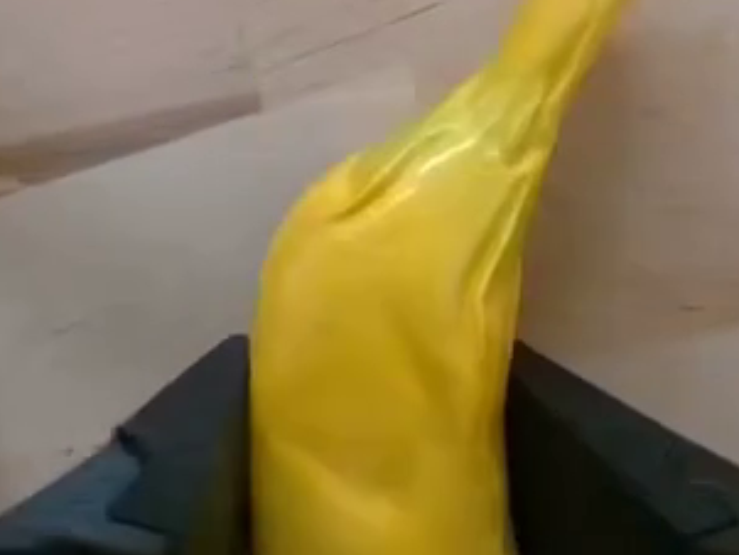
distance from camera to the spot at pixel (467, 224)? Answer in m.
=> 0.084 meters
Compute the depth of the banana seen at (406, 379) in camera coordinates. Answer in m.
=> 0.084 meters
Which is farther from the spot the photo was taken from, the spot at pixel (25, 180) or the spot at pixel (588, 38)?
=> the spot at pixel (25, 180)
What distance separates the spot at pixel (536, 472) from the camera? Answer in m.
=> 0.087 meters
Between the spot at pixel (536, 472) and the banana seen at (406, 379), what's the distance? Answer in m.
=> 0.018 meters
How far would I have to move to get from the spot at pixel (568, 57) to the spot at pixel (676, 62) in a straight line? Answer in m.
=> 0.021 meters
